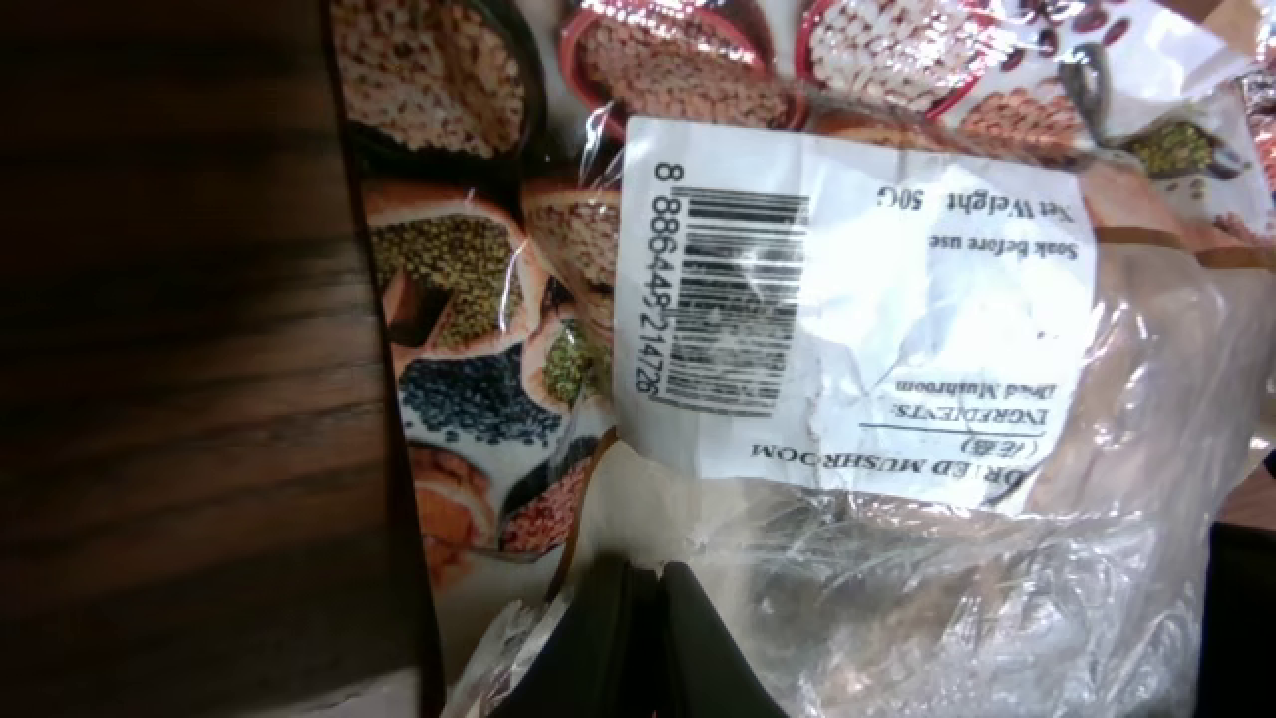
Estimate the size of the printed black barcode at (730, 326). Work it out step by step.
True size: about 3.0 cm
Edge pixels: (724, 413), (741, 192)
Apparent size = sqrt((741 - 724)^2 + (413 - 192)^2) = 222 px
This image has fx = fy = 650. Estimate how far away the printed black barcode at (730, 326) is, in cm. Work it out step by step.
Depth = focal length * true size / apparent size = 650 * 3.0 / 222 = 8.8 cm
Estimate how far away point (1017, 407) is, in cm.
9.9
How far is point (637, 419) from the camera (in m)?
0.091
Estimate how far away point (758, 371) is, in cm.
8.9
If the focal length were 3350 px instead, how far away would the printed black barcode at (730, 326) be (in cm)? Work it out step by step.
Depth = focal length * true size / apparent size = 3350 * 3.0 / 222 = 45.3 cm
